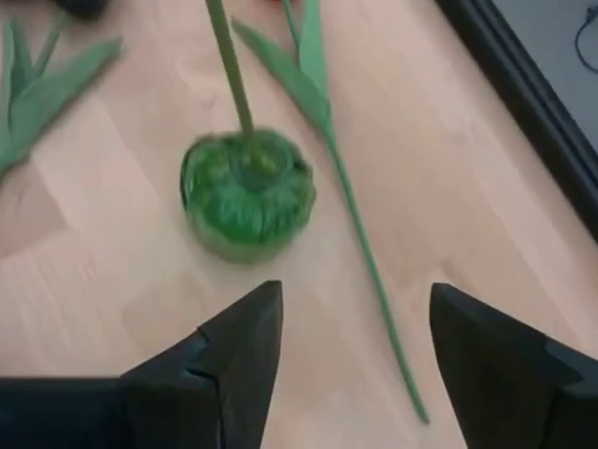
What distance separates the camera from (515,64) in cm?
29.1

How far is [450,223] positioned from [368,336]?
94 mm

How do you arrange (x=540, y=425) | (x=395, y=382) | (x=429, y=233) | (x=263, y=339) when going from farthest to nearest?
(x=429, y=233)
(x=395, y=382)
(x=263, y=339)
(x=540, y=425)

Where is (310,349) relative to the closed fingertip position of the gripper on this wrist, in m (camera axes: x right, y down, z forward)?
(-0.010, 0.051, 0.117)

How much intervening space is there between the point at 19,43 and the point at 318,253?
0.671ft

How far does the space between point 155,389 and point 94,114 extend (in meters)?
0.231

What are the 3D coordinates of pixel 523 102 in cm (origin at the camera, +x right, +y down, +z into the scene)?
(16.9, -9.1, 29.2)

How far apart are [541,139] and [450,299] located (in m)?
0.267

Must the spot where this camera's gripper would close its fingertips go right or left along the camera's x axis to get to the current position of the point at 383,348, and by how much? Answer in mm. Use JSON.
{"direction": "right", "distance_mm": 33}

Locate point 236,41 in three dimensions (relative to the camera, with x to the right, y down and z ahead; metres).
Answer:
(-0.040, -0.118, 0.262)

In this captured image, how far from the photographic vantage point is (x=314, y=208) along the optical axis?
9.69 inches

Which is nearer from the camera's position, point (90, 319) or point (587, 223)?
point (90, 319)

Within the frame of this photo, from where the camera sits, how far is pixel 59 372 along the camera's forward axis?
0.199 meters

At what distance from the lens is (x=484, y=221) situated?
269 millimetres

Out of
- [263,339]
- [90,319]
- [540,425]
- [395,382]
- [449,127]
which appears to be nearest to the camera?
[540,425]

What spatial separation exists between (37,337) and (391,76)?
0.859 ft

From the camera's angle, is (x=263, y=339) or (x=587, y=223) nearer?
(x=263, y=339)

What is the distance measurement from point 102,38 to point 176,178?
97 millimetres

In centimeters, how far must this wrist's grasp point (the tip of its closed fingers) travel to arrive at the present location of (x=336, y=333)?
13.1

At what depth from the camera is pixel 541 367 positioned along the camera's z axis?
0.060 metres

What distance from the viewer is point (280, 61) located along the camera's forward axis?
0.860 feet

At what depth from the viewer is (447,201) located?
0.875 feet

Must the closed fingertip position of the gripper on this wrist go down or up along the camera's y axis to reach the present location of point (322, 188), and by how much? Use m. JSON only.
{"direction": "up", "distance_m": 0.041}

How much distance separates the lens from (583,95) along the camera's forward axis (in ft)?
5.032

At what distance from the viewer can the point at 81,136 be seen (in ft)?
0.747

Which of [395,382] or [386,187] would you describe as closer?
[395,382]

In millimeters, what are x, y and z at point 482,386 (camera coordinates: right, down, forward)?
(36, 31, 76)
